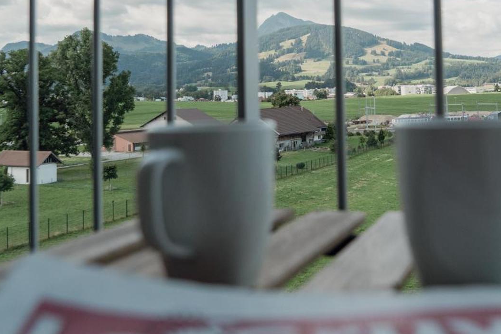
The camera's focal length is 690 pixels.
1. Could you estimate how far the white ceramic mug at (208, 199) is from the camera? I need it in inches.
17.8 in
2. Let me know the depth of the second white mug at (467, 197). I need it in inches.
16.9 in
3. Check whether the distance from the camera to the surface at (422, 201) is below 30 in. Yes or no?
Yes
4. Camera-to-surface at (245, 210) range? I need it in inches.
18.1 in
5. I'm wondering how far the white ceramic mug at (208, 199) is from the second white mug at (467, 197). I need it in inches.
6.5 in
